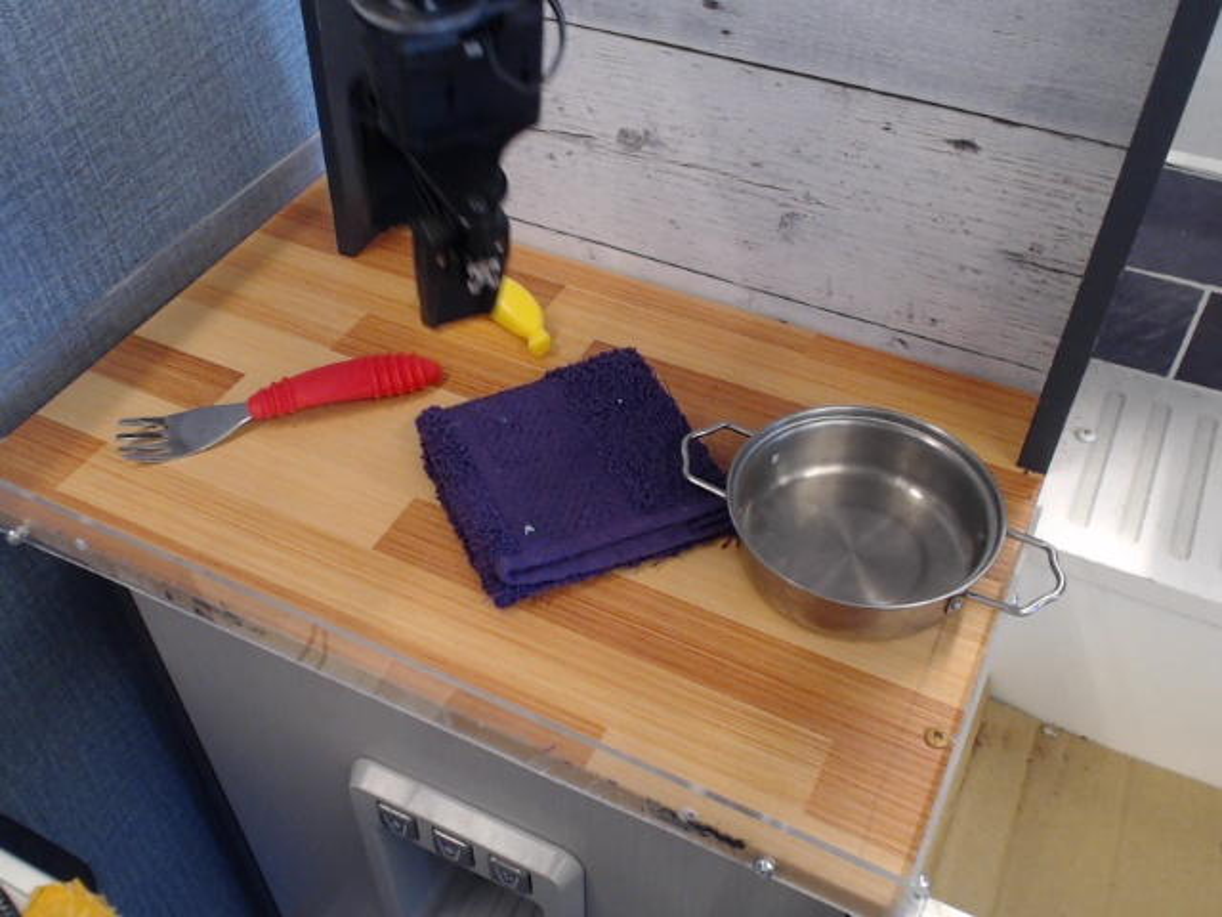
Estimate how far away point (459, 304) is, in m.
0.409
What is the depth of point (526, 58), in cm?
36.5
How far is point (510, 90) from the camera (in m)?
0.372
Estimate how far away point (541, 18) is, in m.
0.357
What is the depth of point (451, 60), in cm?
35.3
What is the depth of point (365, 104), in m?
0.406
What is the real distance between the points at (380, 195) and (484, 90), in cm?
8.1
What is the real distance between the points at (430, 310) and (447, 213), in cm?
4.3
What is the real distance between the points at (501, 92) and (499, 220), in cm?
4.0
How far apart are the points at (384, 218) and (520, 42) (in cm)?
10.6
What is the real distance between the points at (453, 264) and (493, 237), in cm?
1.7
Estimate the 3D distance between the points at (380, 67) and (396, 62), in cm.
1.9
